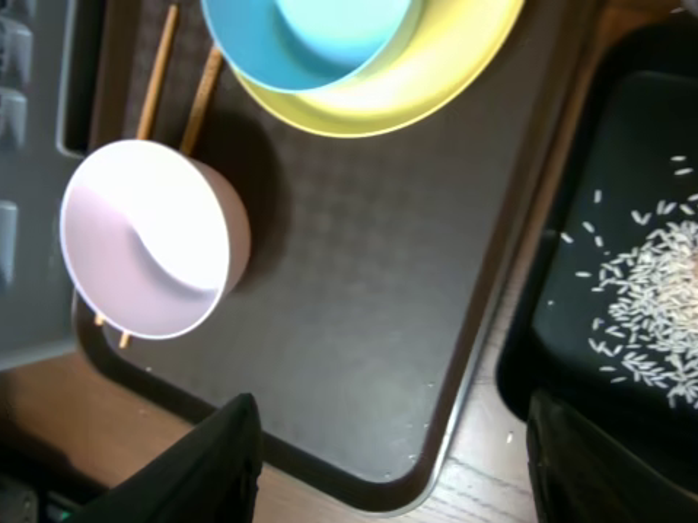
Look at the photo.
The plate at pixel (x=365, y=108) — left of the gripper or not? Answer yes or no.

Yes.

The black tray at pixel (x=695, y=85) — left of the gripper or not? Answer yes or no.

No.

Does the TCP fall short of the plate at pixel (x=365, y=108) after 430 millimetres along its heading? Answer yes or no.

No.

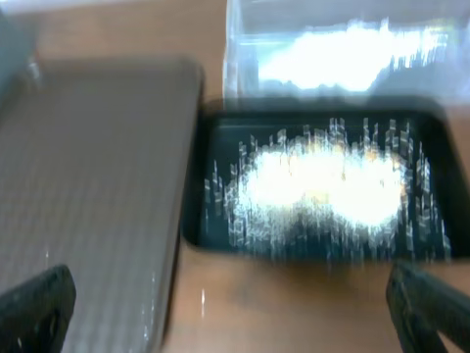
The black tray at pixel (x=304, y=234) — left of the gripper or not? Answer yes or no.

No.

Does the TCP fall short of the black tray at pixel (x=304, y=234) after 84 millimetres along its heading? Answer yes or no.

Yes.

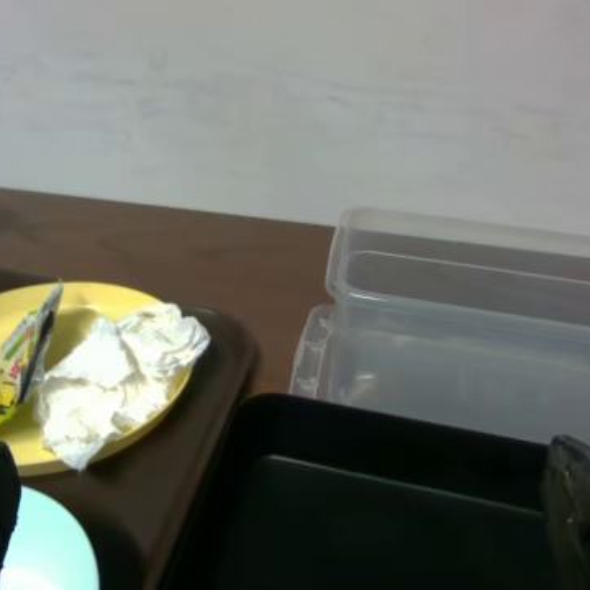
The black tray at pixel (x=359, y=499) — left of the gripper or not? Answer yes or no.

No.

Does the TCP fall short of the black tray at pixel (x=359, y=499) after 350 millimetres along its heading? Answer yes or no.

No.

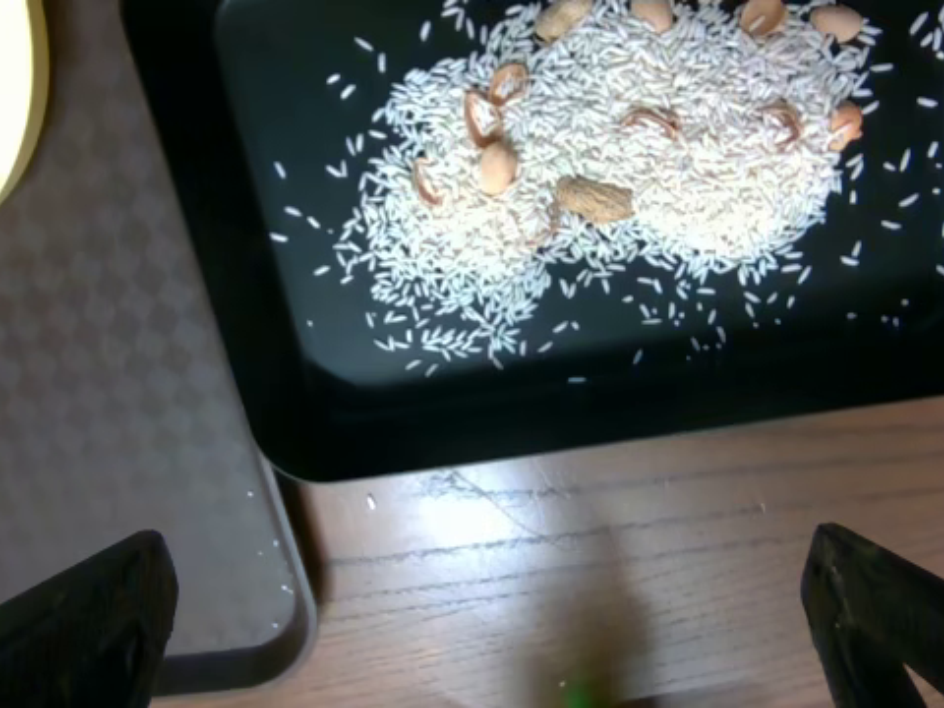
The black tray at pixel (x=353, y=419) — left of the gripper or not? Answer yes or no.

Yes.

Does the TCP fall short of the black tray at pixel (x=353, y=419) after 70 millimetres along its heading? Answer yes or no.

Yes.

